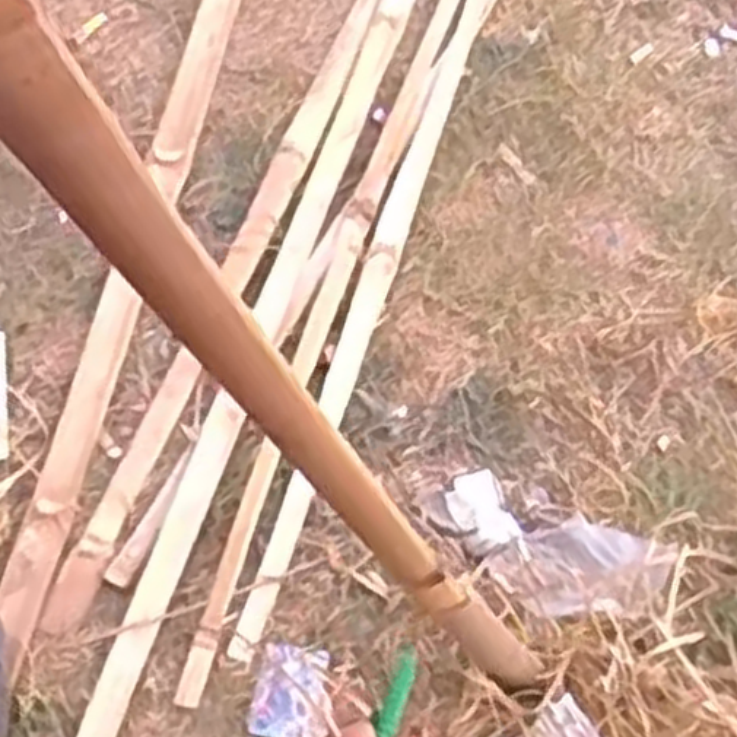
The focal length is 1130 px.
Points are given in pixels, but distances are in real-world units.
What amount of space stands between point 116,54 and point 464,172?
0.343 metres

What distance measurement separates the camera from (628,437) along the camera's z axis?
82.1 cm

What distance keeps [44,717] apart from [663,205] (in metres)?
0.607

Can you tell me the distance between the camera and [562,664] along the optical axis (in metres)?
0.681

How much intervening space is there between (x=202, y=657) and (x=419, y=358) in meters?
0.273

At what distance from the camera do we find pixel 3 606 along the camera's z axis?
2.472 feet

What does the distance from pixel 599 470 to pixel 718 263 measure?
0.685 ft

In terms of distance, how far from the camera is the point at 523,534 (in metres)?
0.784

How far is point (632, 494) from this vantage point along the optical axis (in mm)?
796

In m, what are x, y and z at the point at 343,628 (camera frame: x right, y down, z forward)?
(-0.016, 0.173, 0.745)

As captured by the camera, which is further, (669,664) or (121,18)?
(121,18)

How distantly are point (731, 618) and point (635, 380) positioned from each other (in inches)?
7.57

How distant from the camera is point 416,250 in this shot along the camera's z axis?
2.926 feet

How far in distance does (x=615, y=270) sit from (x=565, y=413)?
13.4 cm

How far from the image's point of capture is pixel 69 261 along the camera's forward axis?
90.6 centimetres

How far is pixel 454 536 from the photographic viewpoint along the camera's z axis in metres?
0.775

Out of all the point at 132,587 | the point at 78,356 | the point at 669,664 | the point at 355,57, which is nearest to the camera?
the point at 669,664

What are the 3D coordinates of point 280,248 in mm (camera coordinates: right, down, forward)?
(-68, -93, 883)

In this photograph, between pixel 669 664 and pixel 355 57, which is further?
pixel 355 57

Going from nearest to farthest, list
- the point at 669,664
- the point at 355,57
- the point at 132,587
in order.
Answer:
the point at 669,664
the point at 132,587
the point at 355,57

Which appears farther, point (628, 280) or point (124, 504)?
point (628, 280)

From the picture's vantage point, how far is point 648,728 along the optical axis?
2.161ft

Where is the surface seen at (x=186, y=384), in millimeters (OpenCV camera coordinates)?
(-136, 12, 842)
